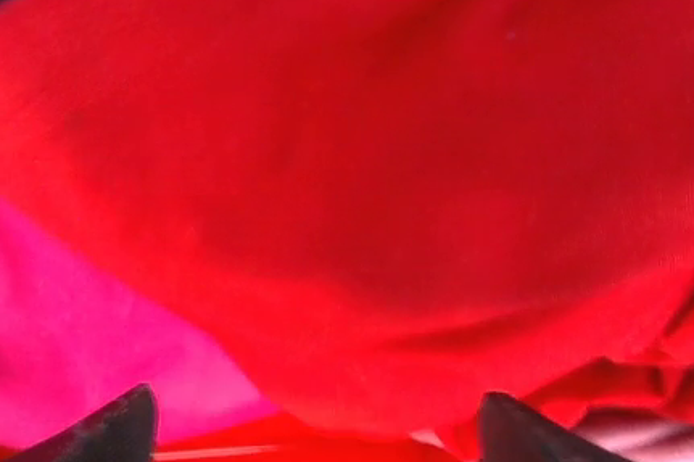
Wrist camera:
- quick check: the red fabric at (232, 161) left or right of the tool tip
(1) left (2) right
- 1
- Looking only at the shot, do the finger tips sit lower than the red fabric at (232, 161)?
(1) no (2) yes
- 2
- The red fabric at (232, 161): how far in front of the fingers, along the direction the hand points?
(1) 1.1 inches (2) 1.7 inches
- 2
